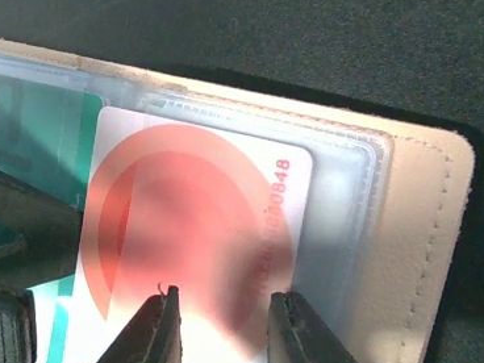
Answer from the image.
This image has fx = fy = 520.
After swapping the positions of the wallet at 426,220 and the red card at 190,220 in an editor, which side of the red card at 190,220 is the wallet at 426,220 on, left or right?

left

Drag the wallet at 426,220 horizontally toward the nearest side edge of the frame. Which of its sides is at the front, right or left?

right

